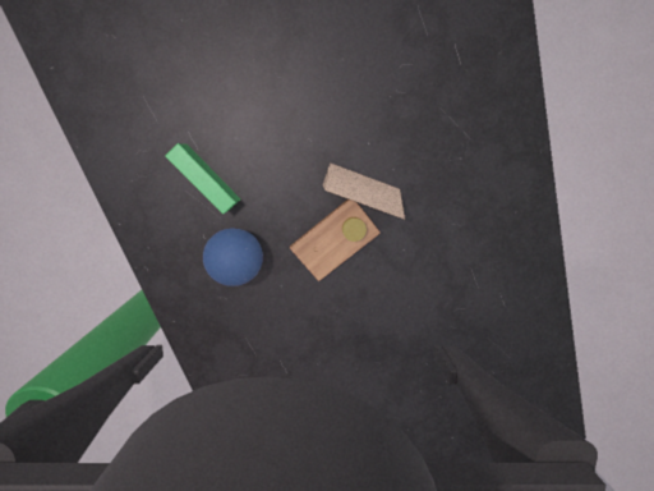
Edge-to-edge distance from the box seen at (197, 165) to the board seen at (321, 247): 8.3cm
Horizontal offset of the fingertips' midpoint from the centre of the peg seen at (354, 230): 6.1cm
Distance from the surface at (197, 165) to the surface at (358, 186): 17.8cm
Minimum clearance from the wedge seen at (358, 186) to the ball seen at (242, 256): 9.9cm
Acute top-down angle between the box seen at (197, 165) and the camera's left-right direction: 48°
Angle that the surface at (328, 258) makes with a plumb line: 90°
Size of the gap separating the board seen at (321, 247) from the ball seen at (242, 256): 3.5cm
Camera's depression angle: 75°
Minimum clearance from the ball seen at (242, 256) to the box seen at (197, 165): 1.7cm
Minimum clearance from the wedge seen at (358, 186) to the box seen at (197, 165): 10.0cm
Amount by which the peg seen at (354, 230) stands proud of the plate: 1.1cm
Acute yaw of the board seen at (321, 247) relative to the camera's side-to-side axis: 39°
